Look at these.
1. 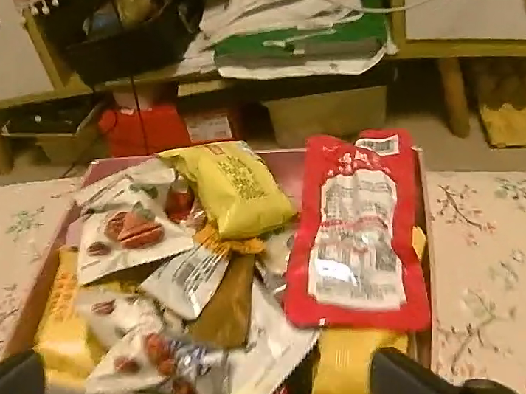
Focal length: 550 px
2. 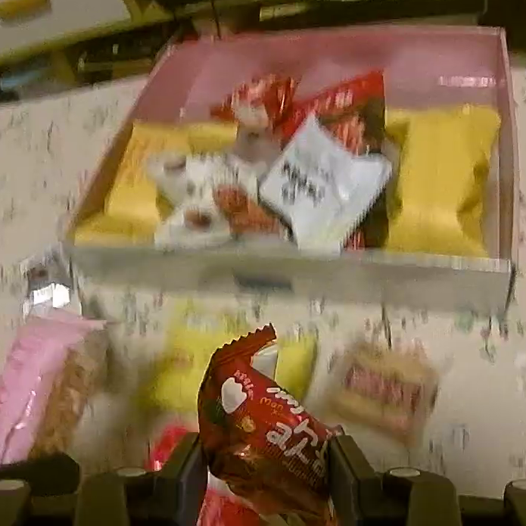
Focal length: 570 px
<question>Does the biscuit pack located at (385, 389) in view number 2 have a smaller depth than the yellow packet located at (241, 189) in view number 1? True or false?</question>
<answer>True.</answer>
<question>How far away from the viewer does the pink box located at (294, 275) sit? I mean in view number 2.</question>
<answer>About 11.0 inches.</answer>
